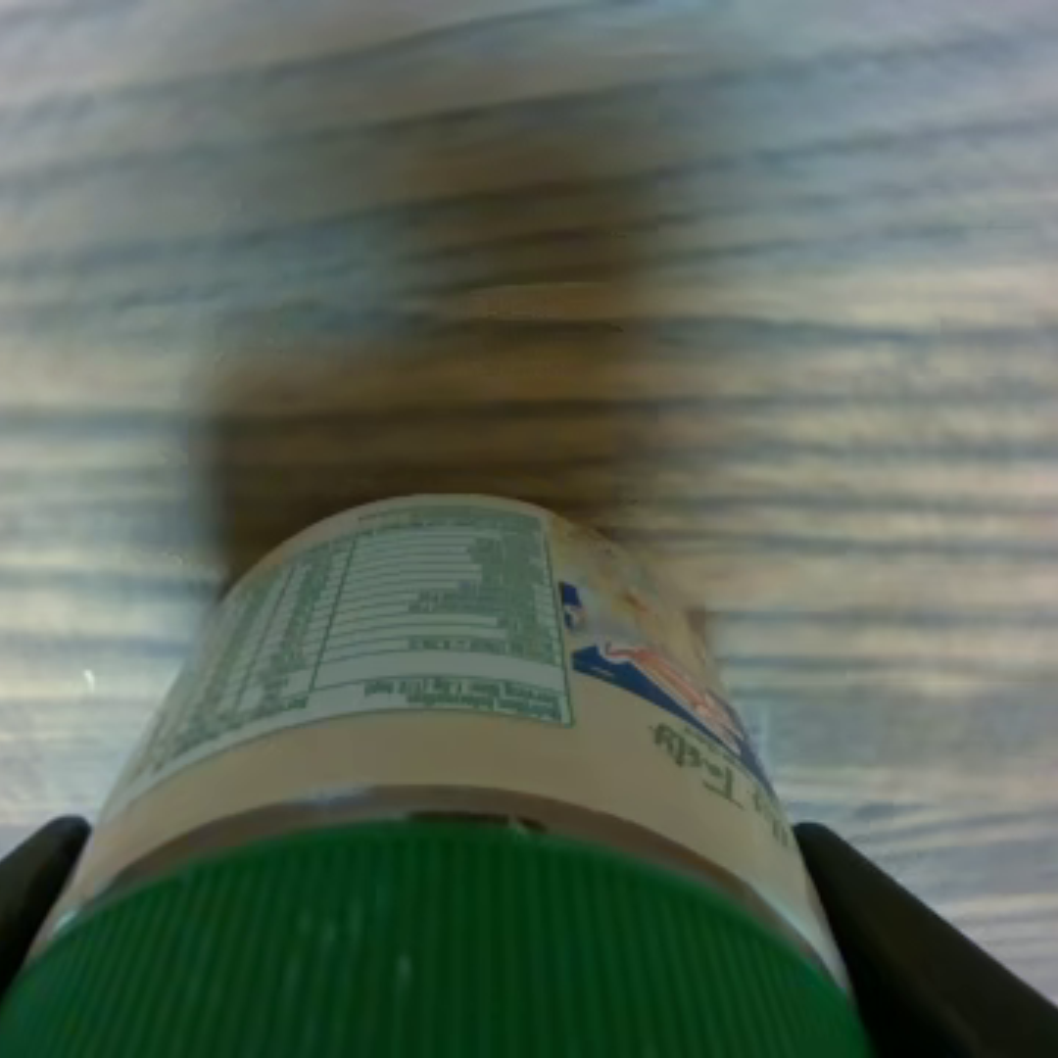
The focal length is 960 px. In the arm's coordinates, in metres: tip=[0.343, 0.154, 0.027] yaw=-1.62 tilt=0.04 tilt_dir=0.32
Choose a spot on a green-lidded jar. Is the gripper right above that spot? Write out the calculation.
Green-lidded jar: at (442, 853)
Spot straight below the gripper: (466, 687)
Error right in the picture ≈ -0.001 m
Error up in the picture ≈ 0.026 m, ignoring height (the point only appears below the landing spot because of the viewpoint)
Picture right, in the arm's axes = (cos(yaw), sin(yaw)) = (cos(-1.62), sin(-1.62)) = (-0.049, -0.999)
Picture up, in the arm's axes = (-sin(yaw), cos(yaw)) = (0.999, -0.049)
Move = error right × picture right + error up × picture up = -0.001 × (-0.049, -0.999) + 0.026 × (0.999, -0.049) = (0.026, 0.000) m
Goal = tip + move = (0.343, 0.154) + (0.026, 0.000) = (0.369, 0.154) m
Distance to move = √(0.026² + 0.000²) = 0.026 m
Lined up (within 0.02 m)? 0.026 ≥ 0.02, so no
